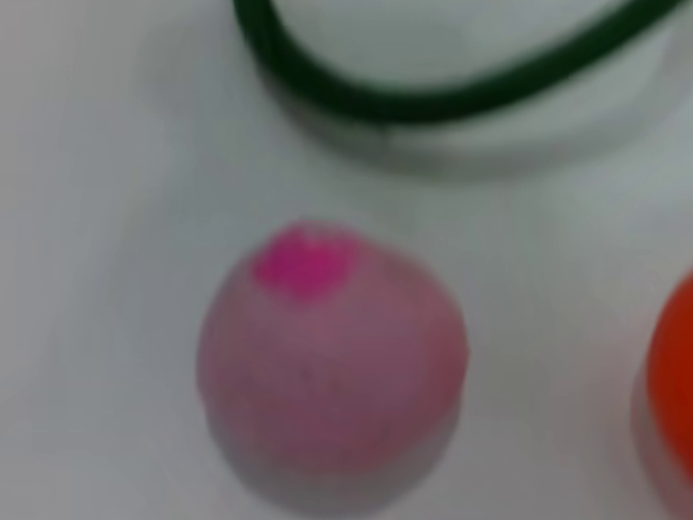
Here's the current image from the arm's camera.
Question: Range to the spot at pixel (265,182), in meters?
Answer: ~0.270 m

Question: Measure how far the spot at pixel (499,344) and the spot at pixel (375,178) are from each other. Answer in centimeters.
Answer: ~5.4 cm

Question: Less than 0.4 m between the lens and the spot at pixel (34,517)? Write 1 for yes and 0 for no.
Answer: 1

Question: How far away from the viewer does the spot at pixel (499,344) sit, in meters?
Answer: ~0.253 m

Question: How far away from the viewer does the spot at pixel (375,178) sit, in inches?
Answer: ~10.5 in

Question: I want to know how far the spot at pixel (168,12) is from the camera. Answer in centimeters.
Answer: ~28.7 cm

